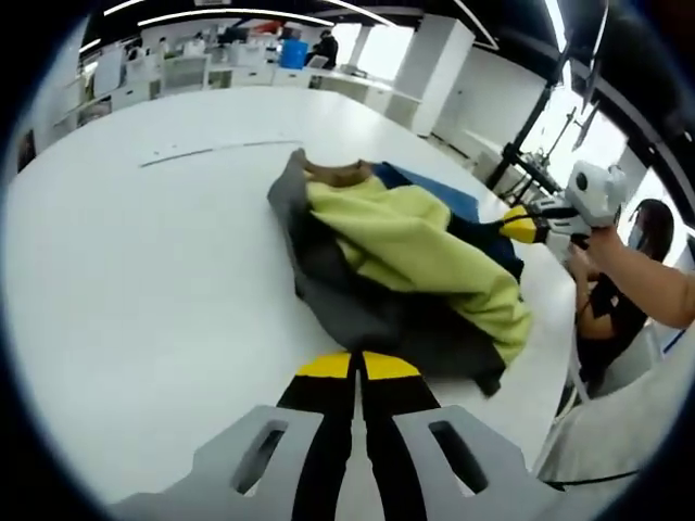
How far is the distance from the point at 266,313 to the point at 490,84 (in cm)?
521.0

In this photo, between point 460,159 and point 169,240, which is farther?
point 460,159

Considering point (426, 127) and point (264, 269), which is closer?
point (264, 269)

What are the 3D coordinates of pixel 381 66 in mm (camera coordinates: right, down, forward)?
(553, -4220, 3850)

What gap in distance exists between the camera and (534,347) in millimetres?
212

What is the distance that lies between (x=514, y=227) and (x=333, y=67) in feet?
14.880

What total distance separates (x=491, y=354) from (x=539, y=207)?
20.4 centimetres

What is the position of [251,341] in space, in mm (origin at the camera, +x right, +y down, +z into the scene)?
(-72, 58, 138)

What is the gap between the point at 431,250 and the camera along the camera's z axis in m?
0.161

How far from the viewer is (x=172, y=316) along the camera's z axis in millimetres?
124

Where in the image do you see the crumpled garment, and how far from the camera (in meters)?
(402,261), 0.165 meters

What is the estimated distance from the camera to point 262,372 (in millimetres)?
127

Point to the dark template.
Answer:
(326,293)

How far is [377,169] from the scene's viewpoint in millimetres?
326

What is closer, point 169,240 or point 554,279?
point 169,240

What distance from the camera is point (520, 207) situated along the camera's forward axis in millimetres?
244

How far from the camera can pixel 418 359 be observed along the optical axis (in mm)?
148

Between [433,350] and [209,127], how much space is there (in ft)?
1.621

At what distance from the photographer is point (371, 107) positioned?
2.554 metres

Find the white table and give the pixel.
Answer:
(130, 271)
